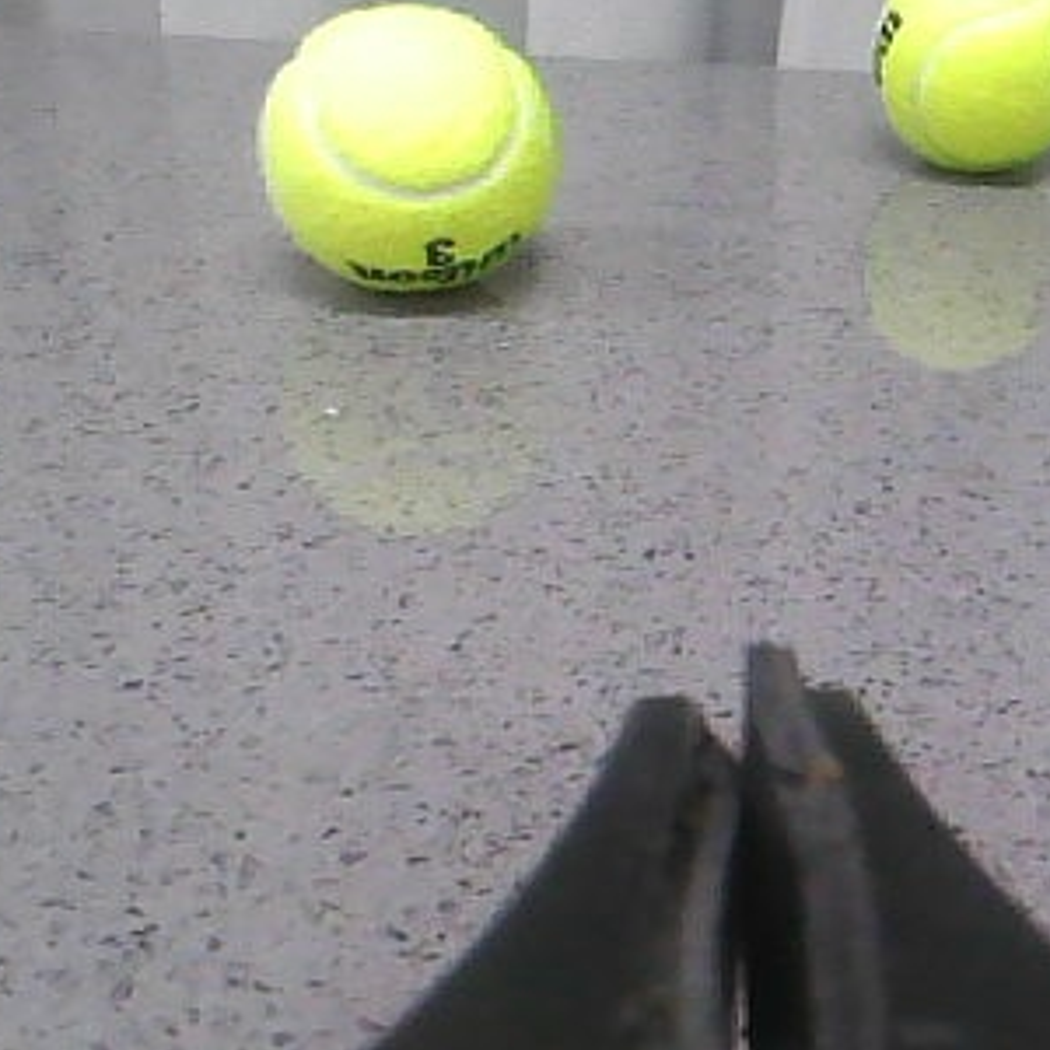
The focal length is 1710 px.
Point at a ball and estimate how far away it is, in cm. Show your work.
Pixel: (407, 141)
Opposite edges: (260, 148), (558, 148)
Size in pixels = 558 - 260 = 298 px
True size ≈ 6.7 cm
Depth = focal length * true size / size in pixels = 1710 * 6.7 / 298 = 38.4 cm
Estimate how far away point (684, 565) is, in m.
0.302
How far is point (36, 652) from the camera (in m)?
0.269
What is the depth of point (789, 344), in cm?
39.5
